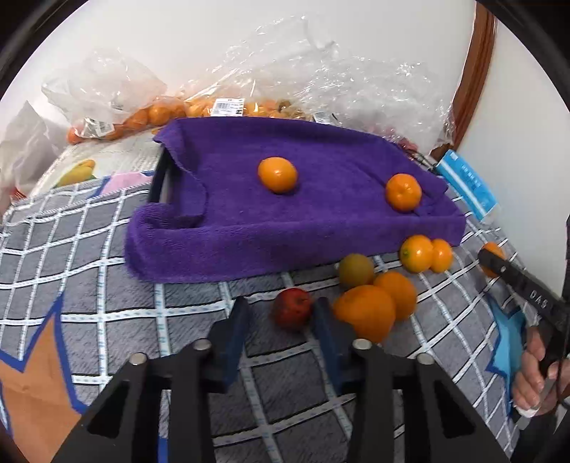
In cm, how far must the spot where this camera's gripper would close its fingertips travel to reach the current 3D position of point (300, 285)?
2.0

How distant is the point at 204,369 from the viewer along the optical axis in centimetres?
6.6

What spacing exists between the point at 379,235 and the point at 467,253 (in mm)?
185

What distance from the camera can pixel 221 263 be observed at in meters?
0.122

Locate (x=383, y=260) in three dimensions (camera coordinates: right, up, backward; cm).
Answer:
(8.8, -1.1, -17.4)

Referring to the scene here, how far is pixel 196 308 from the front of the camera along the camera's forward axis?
0.117m

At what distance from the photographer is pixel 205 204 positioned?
0.168m

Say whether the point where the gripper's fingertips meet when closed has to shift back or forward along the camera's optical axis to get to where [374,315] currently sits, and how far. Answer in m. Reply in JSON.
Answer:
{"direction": "back", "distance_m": 0.030}

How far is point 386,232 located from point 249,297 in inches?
4.31

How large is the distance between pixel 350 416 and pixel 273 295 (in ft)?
0.287

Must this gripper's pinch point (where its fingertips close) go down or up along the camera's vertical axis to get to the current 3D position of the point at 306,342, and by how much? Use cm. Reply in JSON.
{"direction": "down", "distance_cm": 1.9}

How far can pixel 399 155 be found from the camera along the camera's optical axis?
0.289 metres

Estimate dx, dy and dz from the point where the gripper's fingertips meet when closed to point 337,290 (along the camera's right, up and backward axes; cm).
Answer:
(3.8, 0.6, -1.4)

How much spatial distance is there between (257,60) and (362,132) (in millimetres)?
220

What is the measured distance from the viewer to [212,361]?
0.230ft

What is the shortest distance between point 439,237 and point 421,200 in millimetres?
87

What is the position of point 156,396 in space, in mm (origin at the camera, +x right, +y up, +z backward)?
(-46, -54, -56)

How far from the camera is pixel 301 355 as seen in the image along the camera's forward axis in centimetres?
11.0

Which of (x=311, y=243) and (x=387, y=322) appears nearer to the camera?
(x=387, y=322)

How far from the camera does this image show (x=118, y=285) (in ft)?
0.360

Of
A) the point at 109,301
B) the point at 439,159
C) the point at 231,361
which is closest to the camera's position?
the point at 231,361

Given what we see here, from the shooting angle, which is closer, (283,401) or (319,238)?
(283,401)

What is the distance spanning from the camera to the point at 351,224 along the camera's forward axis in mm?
138

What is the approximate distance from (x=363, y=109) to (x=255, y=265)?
34.6 cm

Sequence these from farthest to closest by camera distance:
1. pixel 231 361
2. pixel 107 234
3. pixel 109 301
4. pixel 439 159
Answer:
1. pixel 439 159
2. pixel 107 234
3. pixel 109 301
4. pixel 231 361

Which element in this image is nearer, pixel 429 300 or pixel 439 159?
pixel 429 300

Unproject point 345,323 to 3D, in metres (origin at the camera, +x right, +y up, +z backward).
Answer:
(0.029, -0.034, -0.092)
